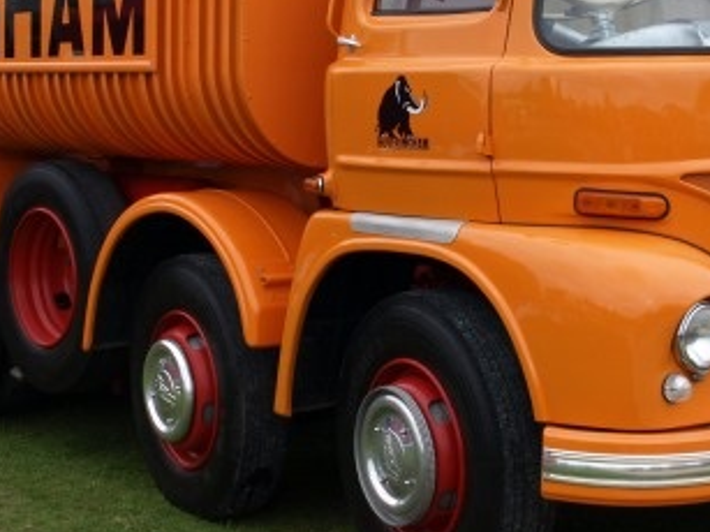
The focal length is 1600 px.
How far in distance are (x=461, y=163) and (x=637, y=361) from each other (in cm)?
99

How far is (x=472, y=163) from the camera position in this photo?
5.00 metres

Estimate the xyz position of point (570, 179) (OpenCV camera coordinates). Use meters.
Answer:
(0.64, -0.26, 4.72)

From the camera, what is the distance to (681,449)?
438 cm

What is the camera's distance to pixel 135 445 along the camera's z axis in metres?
7.63

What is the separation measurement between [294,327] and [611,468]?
155 cm

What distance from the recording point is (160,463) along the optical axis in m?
6.44

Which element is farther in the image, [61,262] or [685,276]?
[61,262]

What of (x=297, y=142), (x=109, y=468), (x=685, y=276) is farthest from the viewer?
(x=109, y=468)

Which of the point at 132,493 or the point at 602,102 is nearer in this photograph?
the point at 602,102

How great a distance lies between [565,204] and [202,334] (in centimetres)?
193

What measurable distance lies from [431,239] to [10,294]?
3.01m

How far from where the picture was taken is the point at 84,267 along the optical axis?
682 centimetres

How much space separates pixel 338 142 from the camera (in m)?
5.58

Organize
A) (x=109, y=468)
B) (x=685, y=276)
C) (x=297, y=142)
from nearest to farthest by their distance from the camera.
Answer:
1. (x=685, y=276)
2. (x=297, y=142)
3. (x=109, y=468)

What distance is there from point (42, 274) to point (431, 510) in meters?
3.11

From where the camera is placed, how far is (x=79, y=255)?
684 cm

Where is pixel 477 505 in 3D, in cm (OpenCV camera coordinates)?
(37, 71, 481)

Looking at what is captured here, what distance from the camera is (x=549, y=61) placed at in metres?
4.80

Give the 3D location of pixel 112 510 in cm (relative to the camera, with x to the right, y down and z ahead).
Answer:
(-97, 97, 648)

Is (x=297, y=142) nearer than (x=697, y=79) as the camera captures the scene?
No

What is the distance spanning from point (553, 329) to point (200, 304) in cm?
194

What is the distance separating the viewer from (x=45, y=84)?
7084 mm
